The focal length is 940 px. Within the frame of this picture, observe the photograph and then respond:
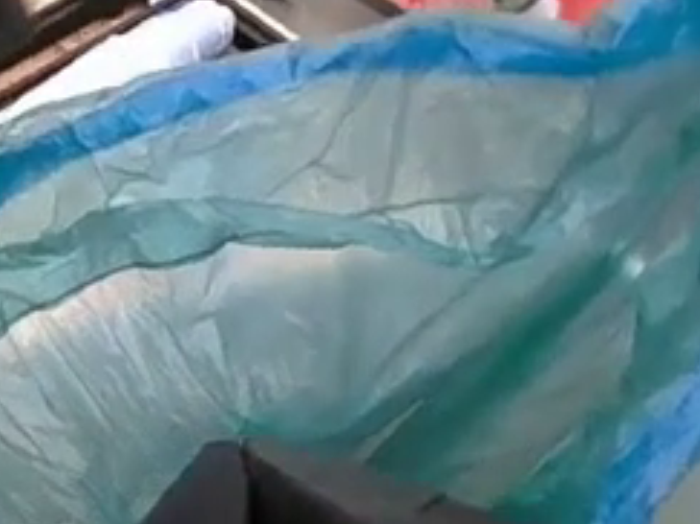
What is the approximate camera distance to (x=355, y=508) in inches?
3.04

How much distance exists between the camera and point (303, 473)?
0.291 feet

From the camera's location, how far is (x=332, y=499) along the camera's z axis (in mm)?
79

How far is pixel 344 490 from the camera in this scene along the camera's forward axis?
83mm

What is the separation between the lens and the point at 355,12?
1.98 metres

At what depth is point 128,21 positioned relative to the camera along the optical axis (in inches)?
27.52

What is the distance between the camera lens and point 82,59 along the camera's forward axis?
2.133ft

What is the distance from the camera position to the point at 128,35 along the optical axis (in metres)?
0.67
